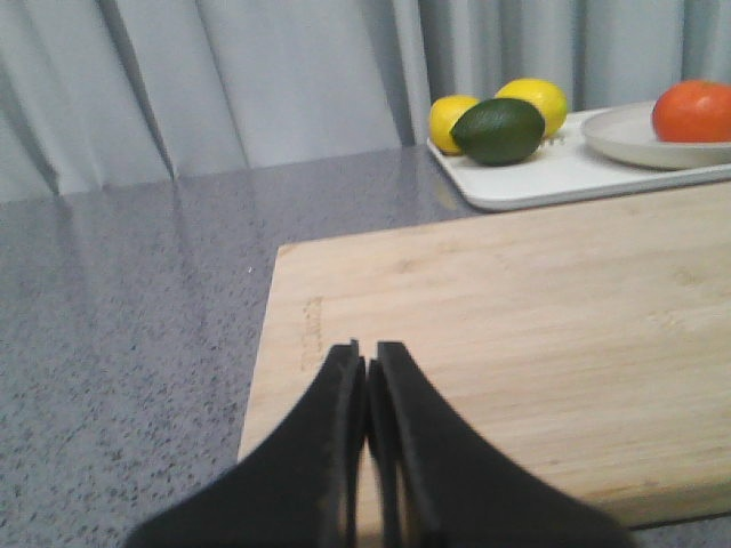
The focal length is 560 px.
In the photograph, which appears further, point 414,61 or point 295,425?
point 414,61

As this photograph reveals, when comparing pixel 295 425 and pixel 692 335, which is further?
pixel 692 335

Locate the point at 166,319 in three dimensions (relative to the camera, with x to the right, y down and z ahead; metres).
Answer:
(-0.119, 0.041, 0.337)

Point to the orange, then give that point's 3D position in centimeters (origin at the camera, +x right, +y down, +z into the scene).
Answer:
(692, 111), at (26.7, -11.4, 46.5)

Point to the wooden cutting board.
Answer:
(538, 320)

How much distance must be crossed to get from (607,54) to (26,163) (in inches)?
26.64

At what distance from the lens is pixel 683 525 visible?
0.17 m

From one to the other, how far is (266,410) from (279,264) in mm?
141

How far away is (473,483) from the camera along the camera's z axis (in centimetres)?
6.4

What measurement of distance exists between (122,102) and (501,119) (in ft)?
1.31

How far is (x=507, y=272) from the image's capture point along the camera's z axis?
0.990 feet

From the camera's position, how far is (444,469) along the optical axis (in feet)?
0.22

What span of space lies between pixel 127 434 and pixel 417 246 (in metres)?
0.19

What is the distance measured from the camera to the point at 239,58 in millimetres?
614

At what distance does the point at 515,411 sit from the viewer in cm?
20.1

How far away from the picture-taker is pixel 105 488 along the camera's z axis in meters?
0.22

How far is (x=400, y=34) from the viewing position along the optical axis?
0.63 meters

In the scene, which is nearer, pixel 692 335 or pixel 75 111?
pixel 692 335

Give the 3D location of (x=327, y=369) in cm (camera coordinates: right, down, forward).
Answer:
(-0.7, 2.1, 9.9)
